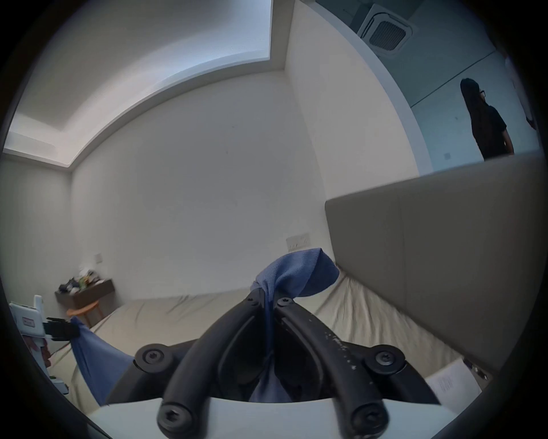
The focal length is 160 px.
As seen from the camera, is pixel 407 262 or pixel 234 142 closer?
pixel 407 262

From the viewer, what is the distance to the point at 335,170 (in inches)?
37.54

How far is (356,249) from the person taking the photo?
78.0 centimetres

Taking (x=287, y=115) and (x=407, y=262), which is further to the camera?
(x=287, y=115)

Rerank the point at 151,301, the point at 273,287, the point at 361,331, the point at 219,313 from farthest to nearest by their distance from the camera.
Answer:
the point at 151,301 → the point at 219,313 → the point at 361,331 → the point at 273,287

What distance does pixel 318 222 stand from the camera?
1194 mm

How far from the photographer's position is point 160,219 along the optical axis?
1133 millimetres

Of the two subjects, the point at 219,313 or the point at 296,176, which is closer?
the point at 219,313

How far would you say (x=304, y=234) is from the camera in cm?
119.2

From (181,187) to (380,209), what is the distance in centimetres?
131.3

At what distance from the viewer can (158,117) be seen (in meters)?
1.112

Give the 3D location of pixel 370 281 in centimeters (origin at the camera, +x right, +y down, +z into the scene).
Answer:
(47.5, 30.7, 67.6)

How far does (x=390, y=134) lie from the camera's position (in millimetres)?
427

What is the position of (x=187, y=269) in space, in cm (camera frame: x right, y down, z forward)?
(-70.0, 39.8, 114.8)

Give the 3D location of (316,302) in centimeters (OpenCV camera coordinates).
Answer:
(22.3, 43.5, 76.3)

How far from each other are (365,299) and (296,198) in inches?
32.22

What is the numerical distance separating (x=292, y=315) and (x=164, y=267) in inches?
57.59

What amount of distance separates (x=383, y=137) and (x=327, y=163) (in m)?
0.565

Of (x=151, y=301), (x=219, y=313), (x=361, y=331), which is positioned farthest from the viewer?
(x=151, y=301)

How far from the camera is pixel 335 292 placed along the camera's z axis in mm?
801

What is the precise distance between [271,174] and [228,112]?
677 mm

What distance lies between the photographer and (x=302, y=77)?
35.37 inches

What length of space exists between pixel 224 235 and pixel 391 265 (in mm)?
1053
